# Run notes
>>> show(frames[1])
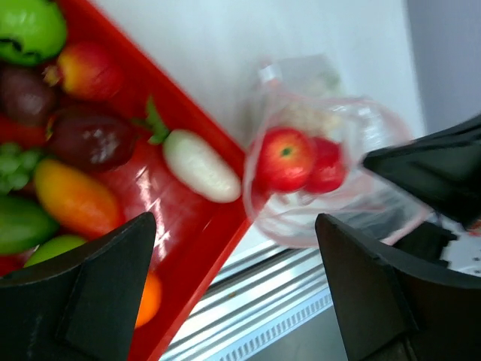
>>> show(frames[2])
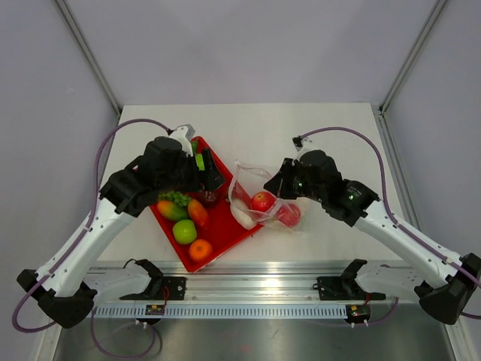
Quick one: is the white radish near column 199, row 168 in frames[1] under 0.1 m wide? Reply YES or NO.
YES.
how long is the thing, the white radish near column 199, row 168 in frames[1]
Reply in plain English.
Best guess, 0.122 m.
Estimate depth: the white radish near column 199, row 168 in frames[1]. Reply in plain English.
Looks like 0.371 m.
